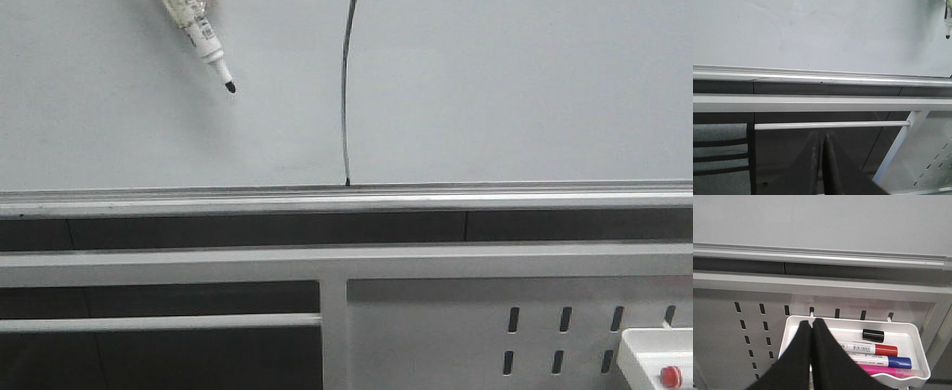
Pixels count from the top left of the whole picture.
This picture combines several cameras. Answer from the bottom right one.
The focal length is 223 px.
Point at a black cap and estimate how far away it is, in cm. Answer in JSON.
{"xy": [873, 334], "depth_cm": 34.6}
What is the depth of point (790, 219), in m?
0.26
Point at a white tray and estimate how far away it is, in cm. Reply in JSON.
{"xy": [847, 321], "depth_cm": 35.8}
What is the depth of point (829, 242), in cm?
27.1
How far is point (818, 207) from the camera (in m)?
0.24
